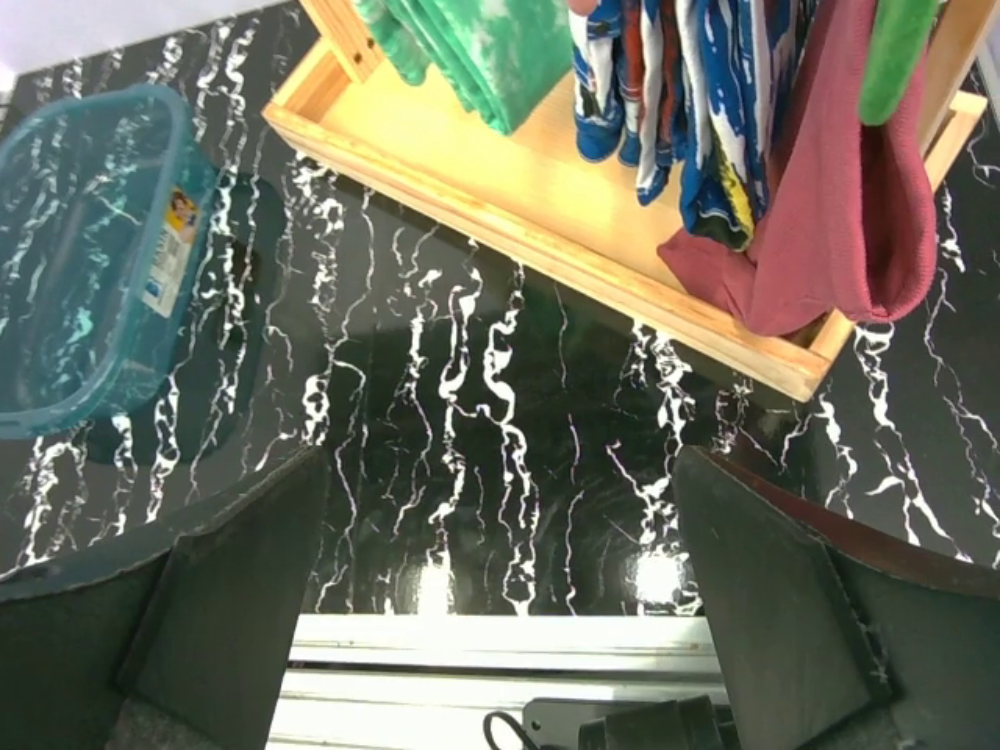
distance, fingertips to the cloth at x=846, y=233 - 15.0 centimeters
